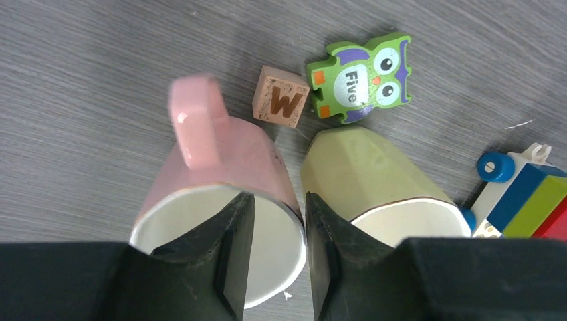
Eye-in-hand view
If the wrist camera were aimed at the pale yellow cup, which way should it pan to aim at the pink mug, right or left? left
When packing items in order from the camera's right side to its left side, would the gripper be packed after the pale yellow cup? yes
